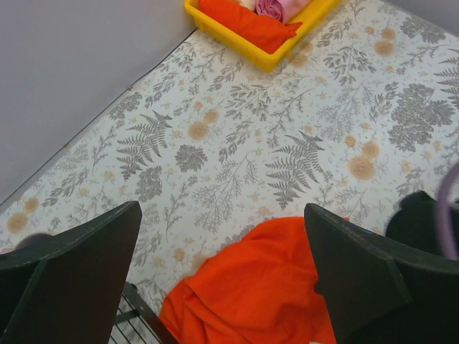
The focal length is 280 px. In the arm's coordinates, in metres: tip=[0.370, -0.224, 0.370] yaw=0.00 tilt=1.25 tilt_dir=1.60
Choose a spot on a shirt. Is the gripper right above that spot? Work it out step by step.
Shirt: pixel (257, 294)
Where the gripper would land: (237, 257)
Error right in the image ≈ 0.029 m
Error up in the image ≈ -0.052 m
Image right, in the arm's axes = (cos(yaw), sin(yaw)) = (cos(0.00), sin(0.00)) = (1.000, 0.000)
Image up, in the arm's axes = (-sin(yaw), cos(yaw)) = (0.000, 1.000)
Move = error right · image right + error up · image up = 0.029 · (1.000, 0.000) + (-0.052) · (0.000, 1.000) = (0.029, -0.052) m
Goal = tip + move = (0.370, -0.224) + (0.029, -0.052) = (0.399, -0.276) m
Length of the move = √(0.029² + (-0.052)²) = 0.060 m
Lined up (within 0.02 m)? 0.060 ≥ 0.02, so no
